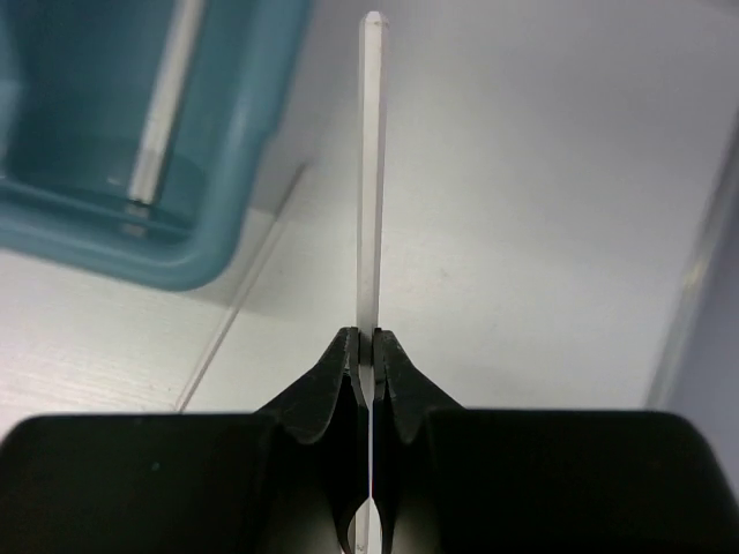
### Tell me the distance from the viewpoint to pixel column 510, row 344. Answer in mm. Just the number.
312

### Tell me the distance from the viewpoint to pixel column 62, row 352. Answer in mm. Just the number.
283

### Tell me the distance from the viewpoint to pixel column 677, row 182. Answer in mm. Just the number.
309

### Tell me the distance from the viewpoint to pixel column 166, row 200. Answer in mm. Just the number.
270

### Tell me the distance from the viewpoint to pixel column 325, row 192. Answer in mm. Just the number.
286

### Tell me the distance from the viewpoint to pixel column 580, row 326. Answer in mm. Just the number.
315

